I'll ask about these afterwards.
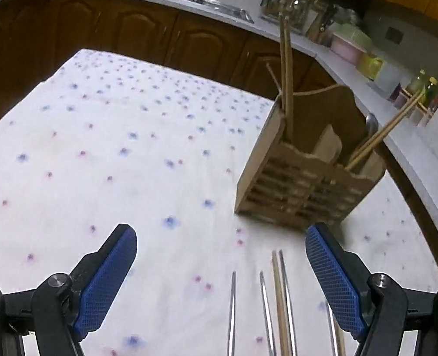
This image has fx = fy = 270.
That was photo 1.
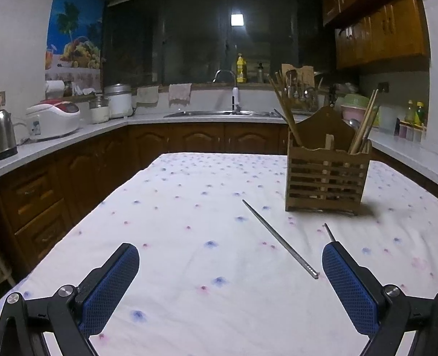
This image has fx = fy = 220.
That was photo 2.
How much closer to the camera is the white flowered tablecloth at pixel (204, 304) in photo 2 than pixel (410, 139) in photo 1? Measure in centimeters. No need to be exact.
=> 52 cm.
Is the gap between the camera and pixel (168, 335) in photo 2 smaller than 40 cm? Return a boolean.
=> True
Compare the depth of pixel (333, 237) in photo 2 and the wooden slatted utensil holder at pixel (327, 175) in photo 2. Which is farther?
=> The wooden slatted utensil holder at pixel (327, 175) in photo 2.
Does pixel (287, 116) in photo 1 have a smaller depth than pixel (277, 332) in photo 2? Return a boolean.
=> False
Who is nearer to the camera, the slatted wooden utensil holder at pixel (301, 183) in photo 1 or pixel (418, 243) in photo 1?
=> The slatted wooden utensil holder at pixel (301, 183) in photo 1.
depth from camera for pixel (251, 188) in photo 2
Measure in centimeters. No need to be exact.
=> 47 cm.
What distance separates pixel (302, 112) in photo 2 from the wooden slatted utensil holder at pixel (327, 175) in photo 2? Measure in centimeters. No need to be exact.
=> 149 cm.
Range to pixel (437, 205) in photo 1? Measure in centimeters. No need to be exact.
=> 46 cm.
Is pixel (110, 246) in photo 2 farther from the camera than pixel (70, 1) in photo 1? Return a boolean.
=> False
